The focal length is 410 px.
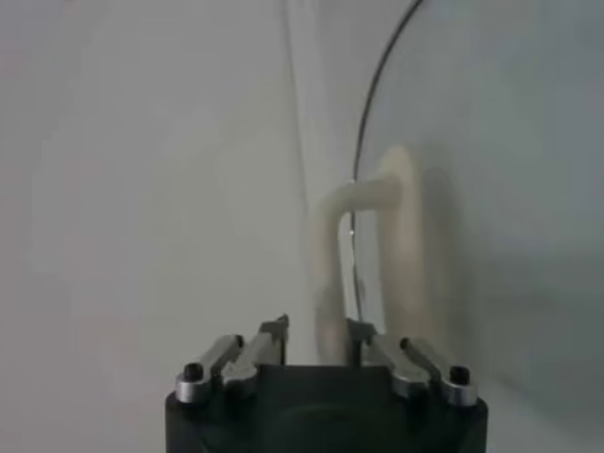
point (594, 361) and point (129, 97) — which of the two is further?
point (129, 97)

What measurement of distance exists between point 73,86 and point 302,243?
334mm

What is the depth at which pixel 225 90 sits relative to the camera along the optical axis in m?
0.52

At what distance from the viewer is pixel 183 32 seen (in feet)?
1.70

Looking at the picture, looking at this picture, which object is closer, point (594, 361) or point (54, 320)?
point (594, 361)

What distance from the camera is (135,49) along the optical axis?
0.50 metres

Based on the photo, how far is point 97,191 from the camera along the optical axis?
474 millimetres

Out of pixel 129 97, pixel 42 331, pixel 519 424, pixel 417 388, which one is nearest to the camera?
pixel 417 388

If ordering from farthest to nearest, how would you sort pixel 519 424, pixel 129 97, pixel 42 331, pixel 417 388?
pixel 129 97 > pixel 42 331 > pixel 519 424 > pixel 417 388

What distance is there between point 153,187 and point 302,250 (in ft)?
0.66

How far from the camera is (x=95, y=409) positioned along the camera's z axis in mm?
450

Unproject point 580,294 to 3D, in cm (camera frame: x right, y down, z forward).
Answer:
(11.1, 2.7, 16.2)

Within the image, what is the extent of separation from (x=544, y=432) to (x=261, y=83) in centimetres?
48.0

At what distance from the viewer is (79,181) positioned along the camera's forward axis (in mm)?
470

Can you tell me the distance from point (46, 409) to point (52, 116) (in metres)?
0.33

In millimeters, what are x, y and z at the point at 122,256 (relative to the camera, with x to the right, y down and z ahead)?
(-211, 35, 473)

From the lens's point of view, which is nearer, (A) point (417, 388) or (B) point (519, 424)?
(A) point (417, 388)

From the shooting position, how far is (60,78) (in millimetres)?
478

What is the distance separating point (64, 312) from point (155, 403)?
0.483 ft

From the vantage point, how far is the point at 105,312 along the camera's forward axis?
18.22 inches

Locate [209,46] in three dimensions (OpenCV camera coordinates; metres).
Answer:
(-0.119, -0.232, 0.524)

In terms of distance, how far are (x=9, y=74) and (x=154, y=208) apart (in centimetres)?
22.4

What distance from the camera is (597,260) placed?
0.15 meters
